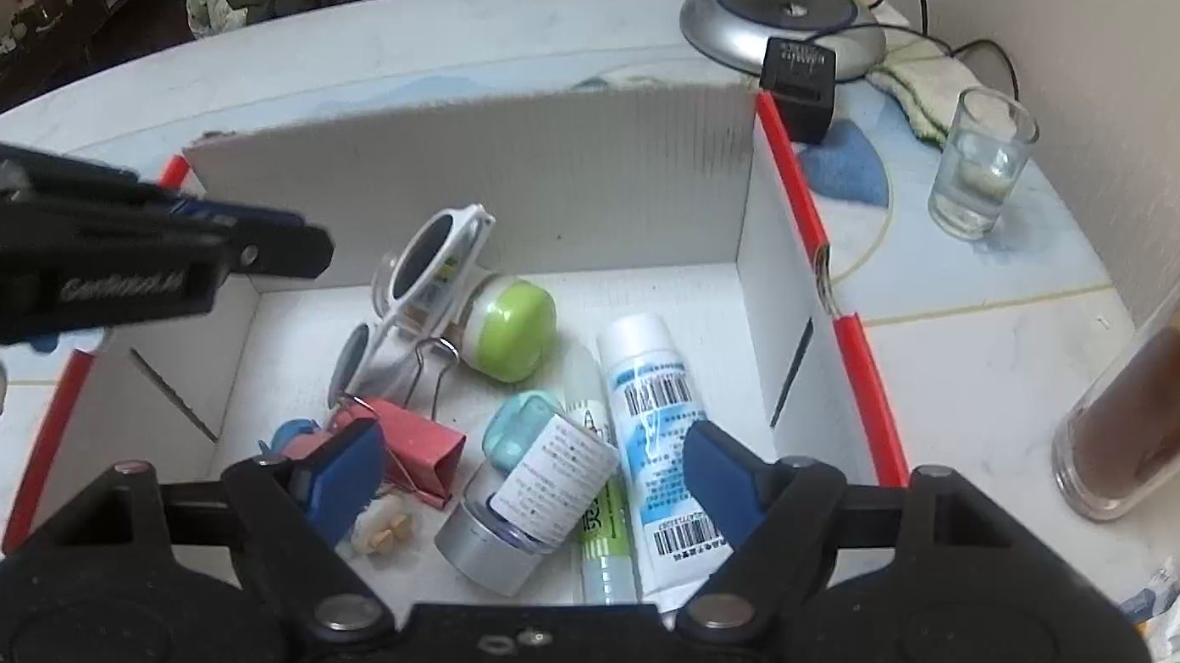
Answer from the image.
(1) Give the pixel coordinates of the green-lidded jar.
Solution: (508, 328)
(2) Find the black adapter. Give the pixel, then the depth in centimeters.
Solution: (800, 87), 36.6 cm
(3) Give the pixel coordinates of a red binder clip.
Solution: (415, 443)
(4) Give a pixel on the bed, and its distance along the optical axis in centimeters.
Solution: The camera can't see the bed from here.
(5) At which pixel can you see a small labelled bottle, and how far away, in centimeters?
Solution: (542, 494), 21.0 cm
